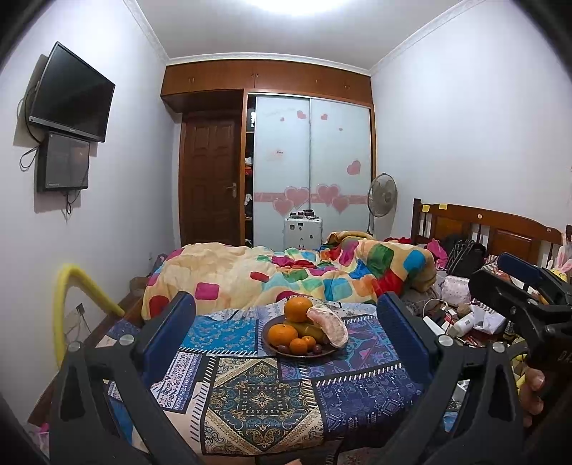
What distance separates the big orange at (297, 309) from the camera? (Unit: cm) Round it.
46 centimetres or so.
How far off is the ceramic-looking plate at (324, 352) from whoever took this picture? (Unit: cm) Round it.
Its depth is about 39 centimetres.
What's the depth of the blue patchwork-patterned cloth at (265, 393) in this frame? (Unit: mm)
Somewhere near 294 millimetres.
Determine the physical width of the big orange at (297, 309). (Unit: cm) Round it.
That'd be about 5 centimetres.
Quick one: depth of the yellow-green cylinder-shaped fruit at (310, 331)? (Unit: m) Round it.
Estimated at 0.44 metres.
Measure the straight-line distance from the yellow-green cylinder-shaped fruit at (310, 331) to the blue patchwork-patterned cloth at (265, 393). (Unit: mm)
It's about 180 millimetres.
